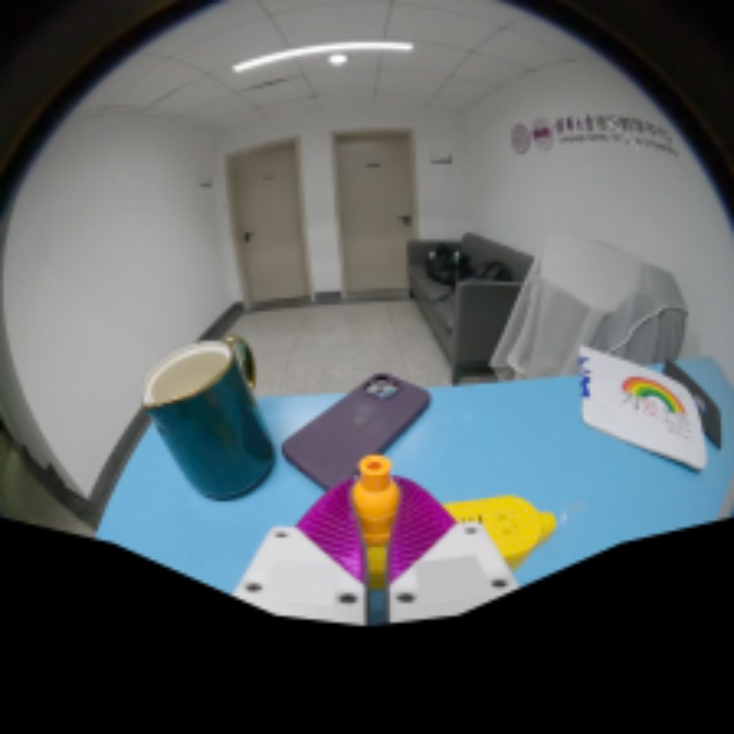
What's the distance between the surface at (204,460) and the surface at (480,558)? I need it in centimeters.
20.0 cm.
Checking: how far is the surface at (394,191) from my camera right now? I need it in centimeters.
286.5 cm.
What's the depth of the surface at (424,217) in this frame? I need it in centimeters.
295.9 cm.
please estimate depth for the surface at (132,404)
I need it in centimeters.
150.4 cm.
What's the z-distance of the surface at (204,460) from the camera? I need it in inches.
7.4 in.
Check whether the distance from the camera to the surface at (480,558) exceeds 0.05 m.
Yes.
